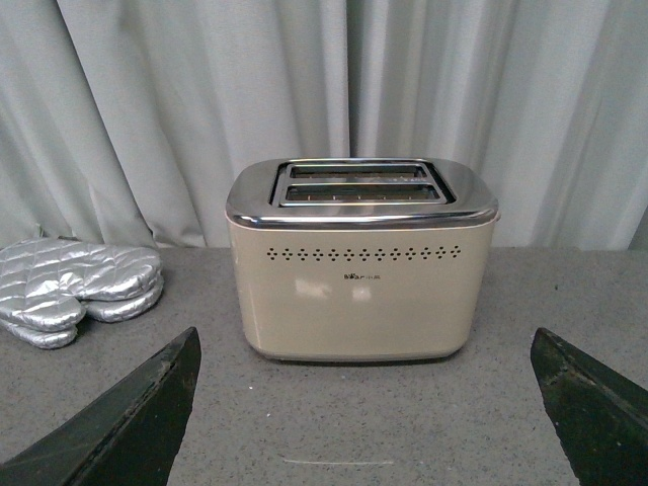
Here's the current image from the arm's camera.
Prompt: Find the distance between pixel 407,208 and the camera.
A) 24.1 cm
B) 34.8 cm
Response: B

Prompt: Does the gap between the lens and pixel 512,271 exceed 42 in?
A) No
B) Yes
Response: A

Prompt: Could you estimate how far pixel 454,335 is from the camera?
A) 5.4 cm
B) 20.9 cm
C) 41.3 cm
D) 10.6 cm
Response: C

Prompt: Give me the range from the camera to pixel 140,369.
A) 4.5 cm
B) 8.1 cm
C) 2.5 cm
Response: B

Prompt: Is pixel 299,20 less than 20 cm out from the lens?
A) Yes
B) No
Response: B

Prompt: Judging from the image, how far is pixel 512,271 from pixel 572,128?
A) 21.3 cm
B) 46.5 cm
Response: A

